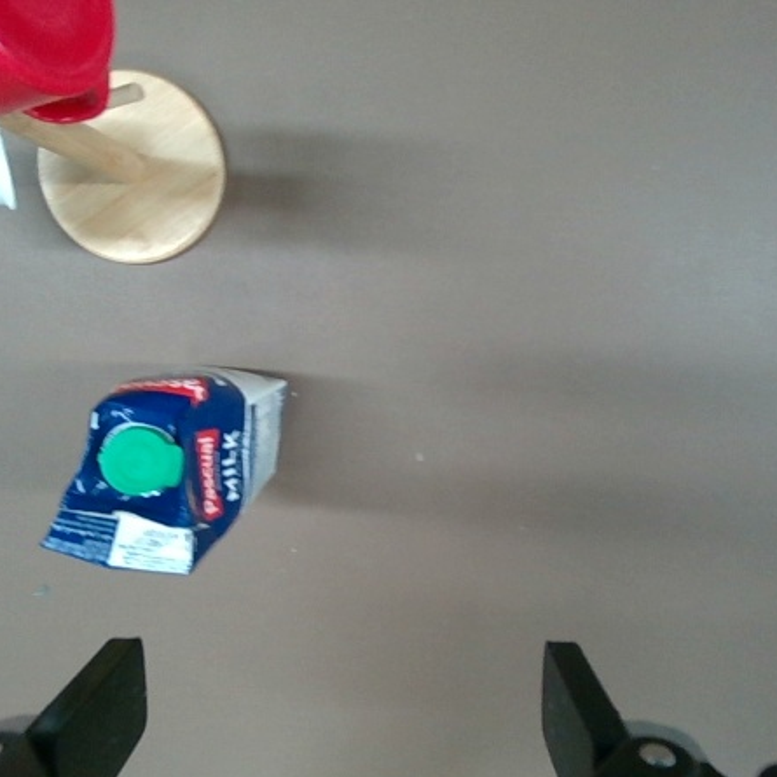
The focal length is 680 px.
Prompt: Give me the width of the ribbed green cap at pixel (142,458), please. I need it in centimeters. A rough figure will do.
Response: Somewhere near 4 centimeters.

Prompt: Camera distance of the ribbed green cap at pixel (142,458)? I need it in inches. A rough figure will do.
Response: It's about 12 inches away.

